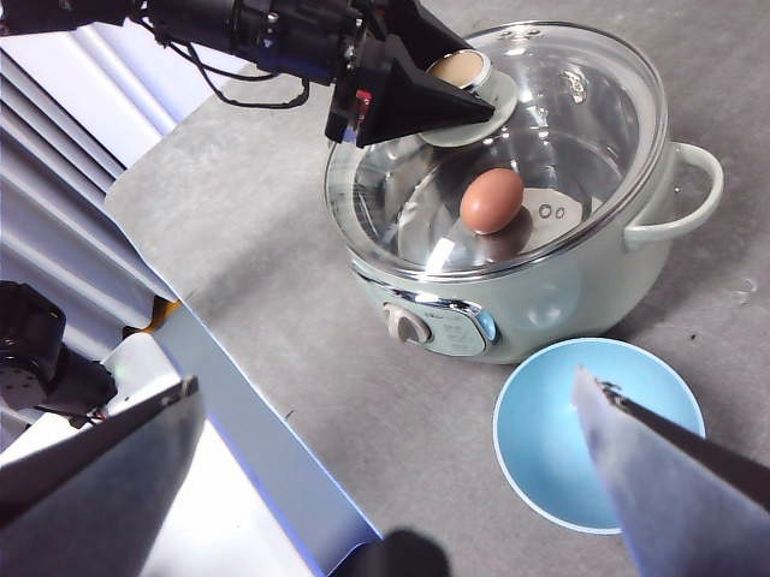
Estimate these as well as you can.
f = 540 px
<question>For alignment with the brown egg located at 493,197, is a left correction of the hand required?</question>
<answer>No.</answer>
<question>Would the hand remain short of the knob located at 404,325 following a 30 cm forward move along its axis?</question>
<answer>No.</answer>
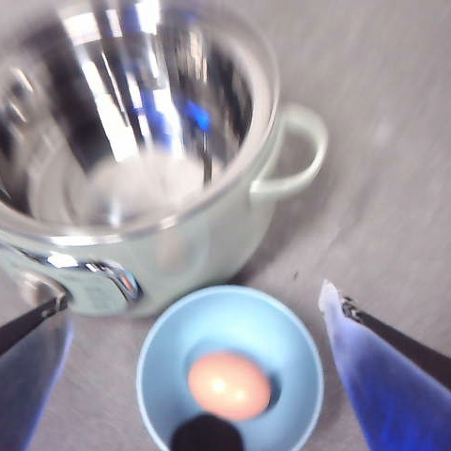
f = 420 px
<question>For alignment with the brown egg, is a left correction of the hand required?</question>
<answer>No.</answer>
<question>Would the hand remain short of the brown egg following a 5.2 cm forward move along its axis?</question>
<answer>Yes.</answer>
